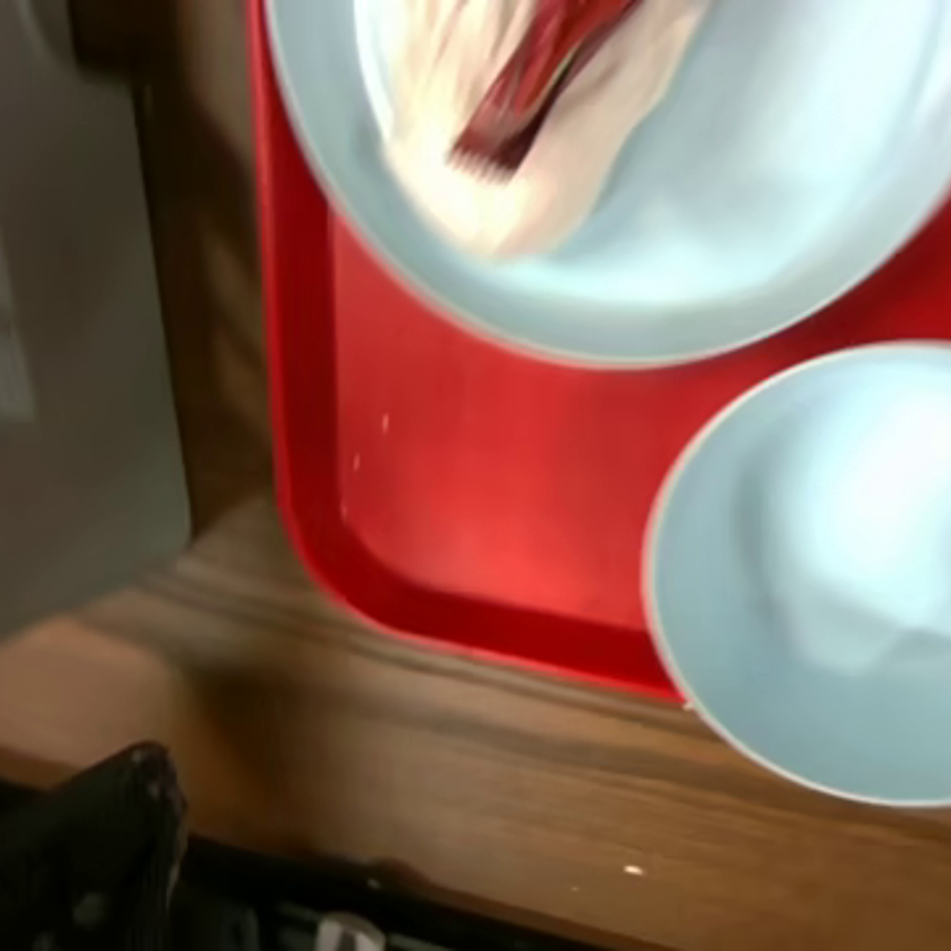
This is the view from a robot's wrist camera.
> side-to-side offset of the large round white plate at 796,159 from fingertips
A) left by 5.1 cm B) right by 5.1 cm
B)
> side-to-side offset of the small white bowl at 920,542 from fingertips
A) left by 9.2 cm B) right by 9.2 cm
B)
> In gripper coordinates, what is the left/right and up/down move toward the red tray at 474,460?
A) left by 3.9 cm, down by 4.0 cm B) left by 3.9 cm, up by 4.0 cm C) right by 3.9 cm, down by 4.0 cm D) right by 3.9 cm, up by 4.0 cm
A)
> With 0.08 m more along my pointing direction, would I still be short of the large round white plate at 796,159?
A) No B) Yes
B)
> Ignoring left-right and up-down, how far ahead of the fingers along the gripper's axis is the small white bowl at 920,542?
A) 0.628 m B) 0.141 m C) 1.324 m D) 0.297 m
B)
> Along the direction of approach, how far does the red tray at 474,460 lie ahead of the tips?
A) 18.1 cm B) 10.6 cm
A)
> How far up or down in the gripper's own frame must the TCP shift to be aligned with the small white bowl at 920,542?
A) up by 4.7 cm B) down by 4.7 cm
B)
